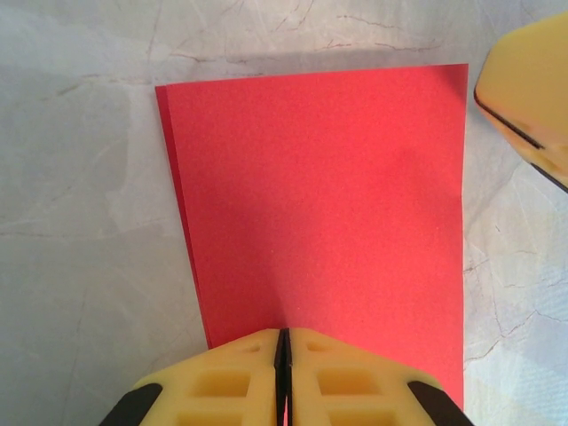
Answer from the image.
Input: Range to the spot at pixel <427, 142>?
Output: Looks like 108 mm.
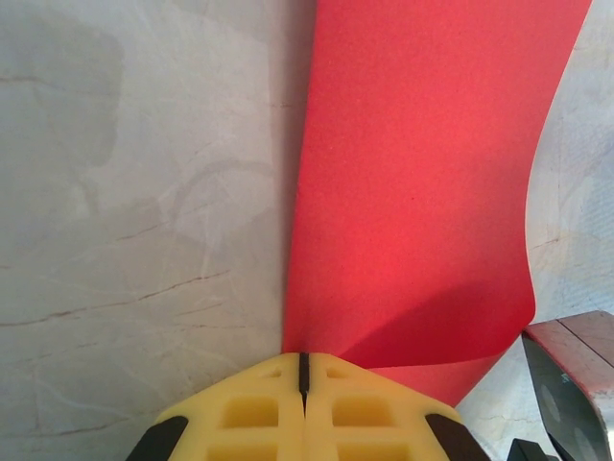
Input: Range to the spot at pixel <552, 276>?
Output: Looks like 178 mm.
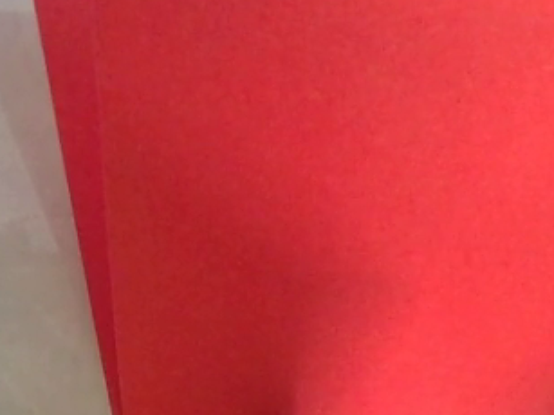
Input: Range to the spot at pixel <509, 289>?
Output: Looks like 96 mm.
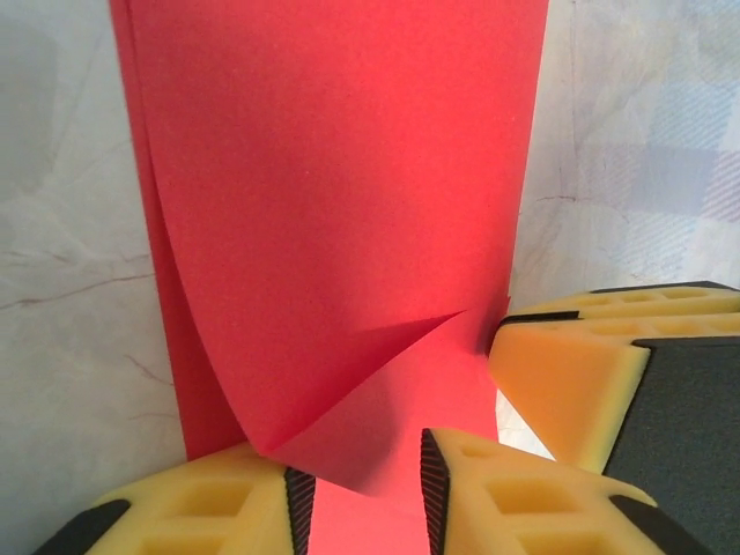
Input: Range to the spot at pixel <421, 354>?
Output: Looks like 110 mm.
